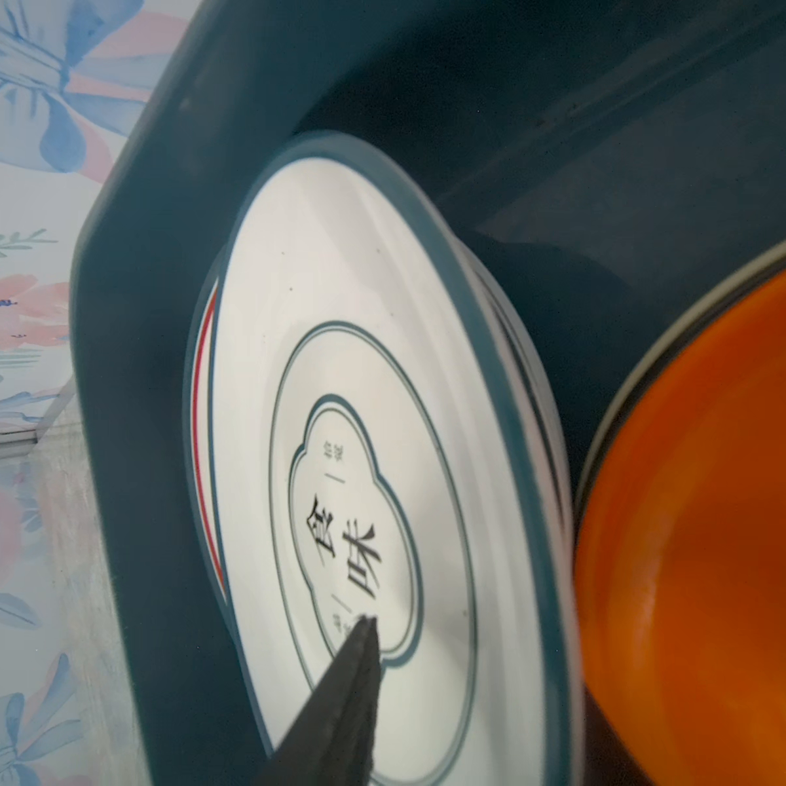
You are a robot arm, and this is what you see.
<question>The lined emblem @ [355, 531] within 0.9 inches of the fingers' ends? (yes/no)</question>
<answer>no</answer>
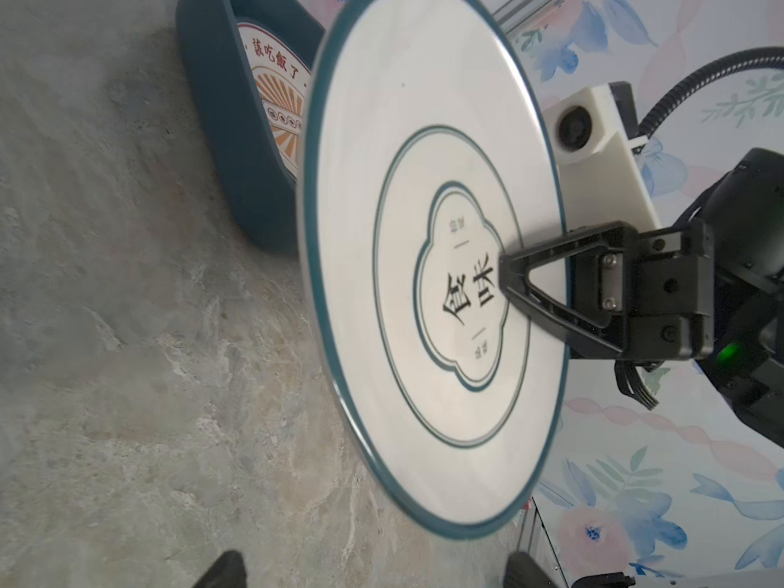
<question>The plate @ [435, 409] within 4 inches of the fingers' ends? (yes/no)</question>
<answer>yes</answer>
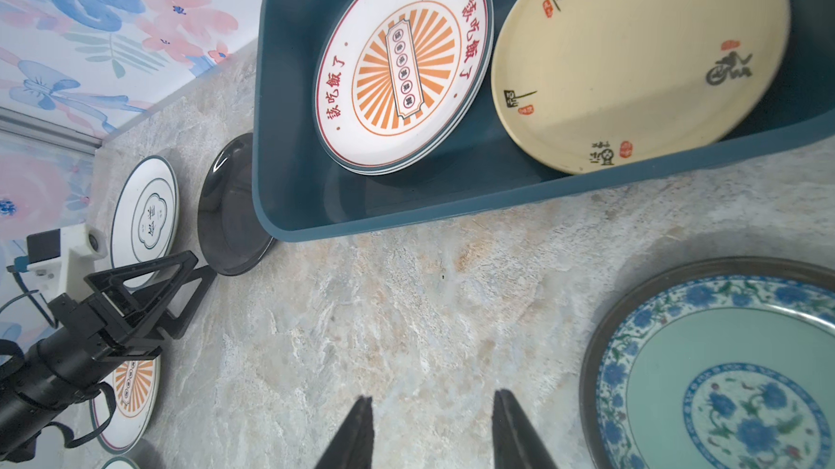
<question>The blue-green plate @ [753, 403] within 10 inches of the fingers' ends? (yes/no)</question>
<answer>yes</answer>
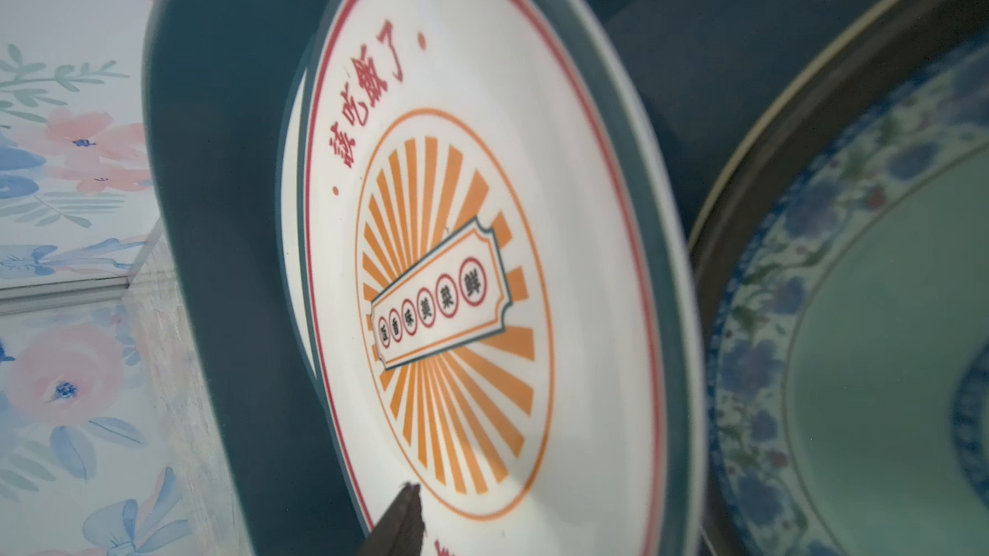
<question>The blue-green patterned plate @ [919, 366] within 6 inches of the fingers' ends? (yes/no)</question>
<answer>yes</answer>
